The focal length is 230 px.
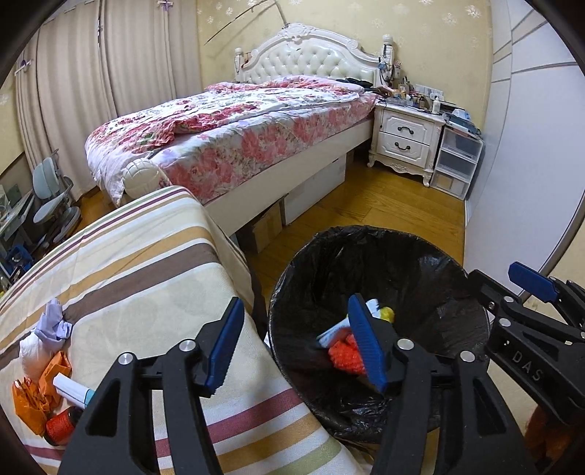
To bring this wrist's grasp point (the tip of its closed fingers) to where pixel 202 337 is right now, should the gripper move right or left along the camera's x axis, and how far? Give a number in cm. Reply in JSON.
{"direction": "left", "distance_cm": 3.9}

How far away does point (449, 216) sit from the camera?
1228 mm

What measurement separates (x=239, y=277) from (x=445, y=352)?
317 mm

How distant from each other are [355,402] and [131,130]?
129.5 cm

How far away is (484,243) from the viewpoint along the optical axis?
27.93 inches

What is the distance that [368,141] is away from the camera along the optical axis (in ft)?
5.340

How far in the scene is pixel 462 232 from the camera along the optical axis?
43.79 inches

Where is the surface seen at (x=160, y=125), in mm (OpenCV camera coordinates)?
(-398, -353, 504)

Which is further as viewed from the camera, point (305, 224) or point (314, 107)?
point (305, 224)

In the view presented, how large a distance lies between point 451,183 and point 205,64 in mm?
3254

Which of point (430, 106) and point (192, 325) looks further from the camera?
point (430, 106)

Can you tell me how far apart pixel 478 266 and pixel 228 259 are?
3.063 ft

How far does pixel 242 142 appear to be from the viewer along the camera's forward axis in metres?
0.640

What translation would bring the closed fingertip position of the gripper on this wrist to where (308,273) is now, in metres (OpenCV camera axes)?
(0.016, 0.000, 0.153)

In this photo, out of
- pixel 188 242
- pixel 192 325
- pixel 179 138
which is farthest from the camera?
pixel 179 138

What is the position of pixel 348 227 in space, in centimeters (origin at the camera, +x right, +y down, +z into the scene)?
(7.3, -2.5, 30.2)

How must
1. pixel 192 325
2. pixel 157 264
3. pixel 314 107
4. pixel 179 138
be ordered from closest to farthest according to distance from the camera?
pixel 192 325 < pixel 157 264 < pixel 179 138 < pixel 314 107

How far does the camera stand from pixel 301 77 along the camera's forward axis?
1427 millimetres

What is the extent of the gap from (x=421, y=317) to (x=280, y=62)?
2532mm

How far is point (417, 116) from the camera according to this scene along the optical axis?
3.919 ft

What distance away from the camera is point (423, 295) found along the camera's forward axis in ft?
0.952

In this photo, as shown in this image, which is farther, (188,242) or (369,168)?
(369,168)

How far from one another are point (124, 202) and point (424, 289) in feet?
2.159

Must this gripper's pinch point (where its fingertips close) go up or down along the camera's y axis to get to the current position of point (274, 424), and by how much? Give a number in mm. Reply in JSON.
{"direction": "down", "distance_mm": 65}

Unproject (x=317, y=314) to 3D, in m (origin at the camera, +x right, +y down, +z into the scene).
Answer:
(0.031, 0.098, 0.310)

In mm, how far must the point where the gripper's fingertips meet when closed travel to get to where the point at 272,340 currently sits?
86

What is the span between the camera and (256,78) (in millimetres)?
2032
